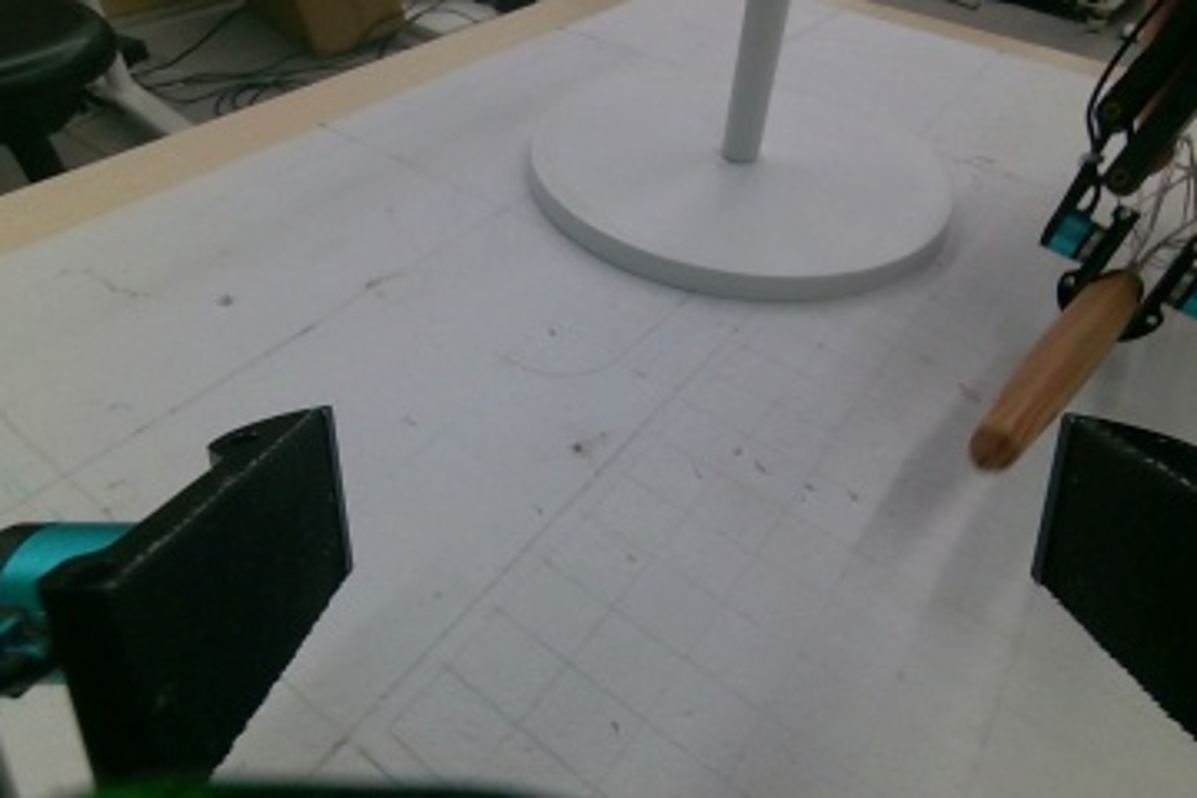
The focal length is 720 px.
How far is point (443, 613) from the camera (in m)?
0.194
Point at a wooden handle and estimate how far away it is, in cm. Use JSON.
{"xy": [1072, 350], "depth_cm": 22.6}
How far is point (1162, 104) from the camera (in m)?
0.233
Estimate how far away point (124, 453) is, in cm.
22.5
